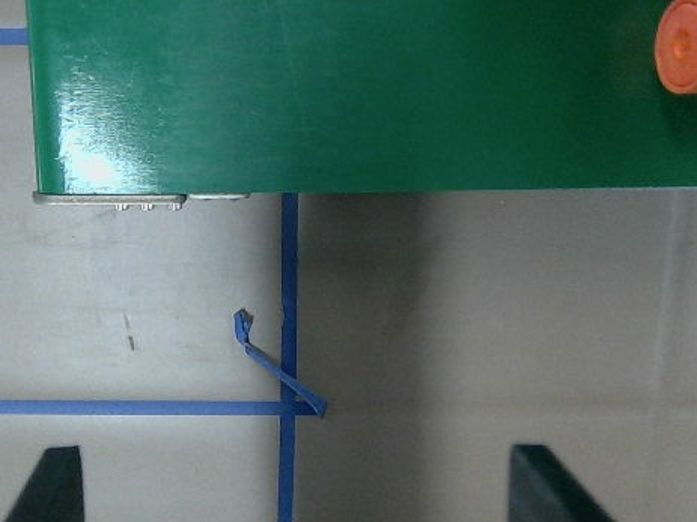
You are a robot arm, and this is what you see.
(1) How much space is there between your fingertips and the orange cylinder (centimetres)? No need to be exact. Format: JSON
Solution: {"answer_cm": 29}
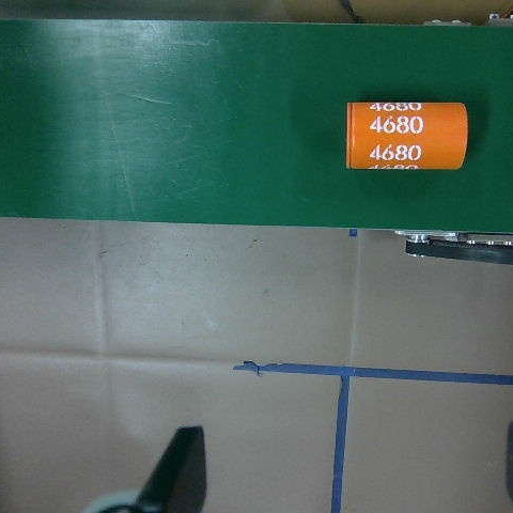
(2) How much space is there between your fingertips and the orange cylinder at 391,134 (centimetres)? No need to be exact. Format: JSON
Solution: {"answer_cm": 23}
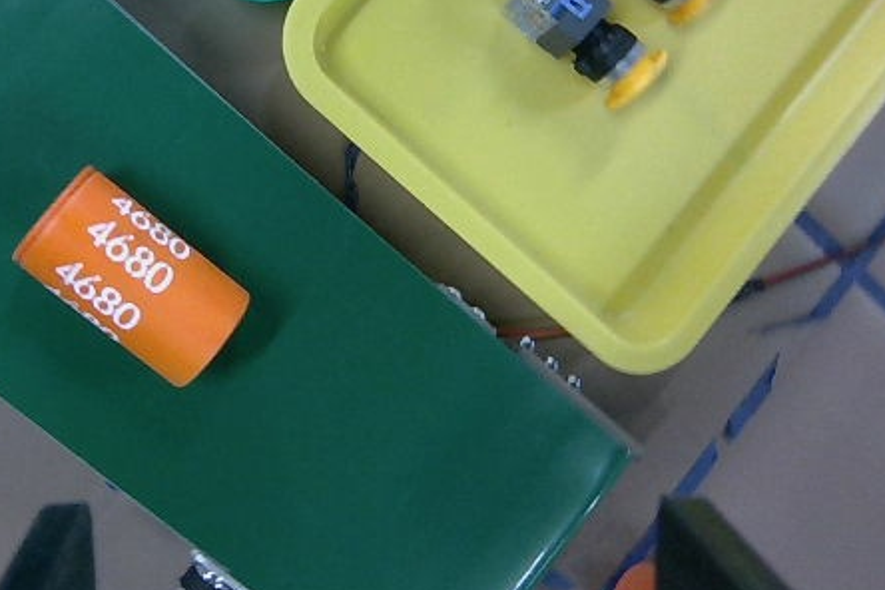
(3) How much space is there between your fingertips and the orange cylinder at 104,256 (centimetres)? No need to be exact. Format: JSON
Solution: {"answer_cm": 21}
